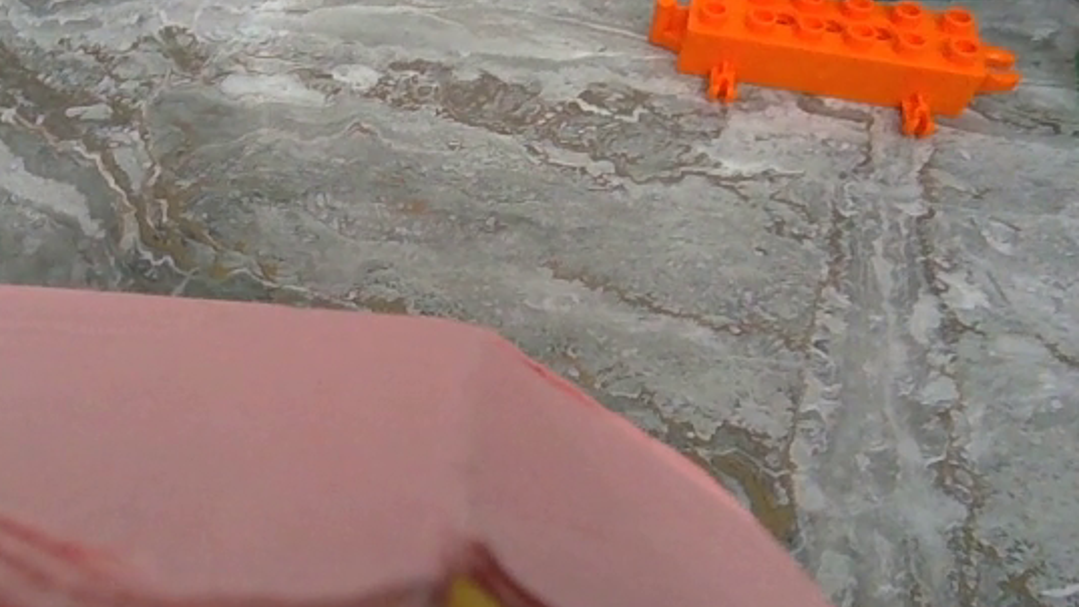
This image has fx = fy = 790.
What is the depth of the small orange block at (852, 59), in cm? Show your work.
Physical size: about 12.1 cm
Endpoints: (650, 30), (1017, 83)
Apparent size = sqrt((1017 - 650)^2 + (83 - 30)^2) = 371 px
Depth = focal length * physical size / apparent size = 790 * 12.1 / 371 = 25.8 cm
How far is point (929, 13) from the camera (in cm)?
27.0
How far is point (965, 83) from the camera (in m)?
0.25
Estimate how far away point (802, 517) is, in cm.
18.5
